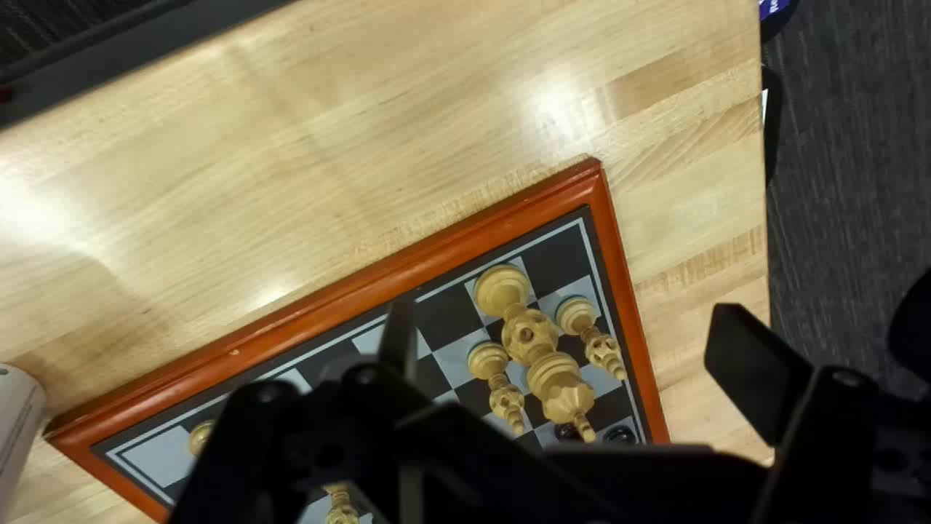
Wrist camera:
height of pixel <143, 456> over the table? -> Its height is 1.6 cm.
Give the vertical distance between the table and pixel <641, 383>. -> Its height is 2.1 cm.
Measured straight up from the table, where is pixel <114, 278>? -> Its height is 0.0 cm.
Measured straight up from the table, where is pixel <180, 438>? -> Its height is 1.7 cm.
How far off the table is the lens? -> The camera is at 28.8 cm.
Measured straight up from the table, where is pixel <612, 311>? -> Its height is 2.0 cm.
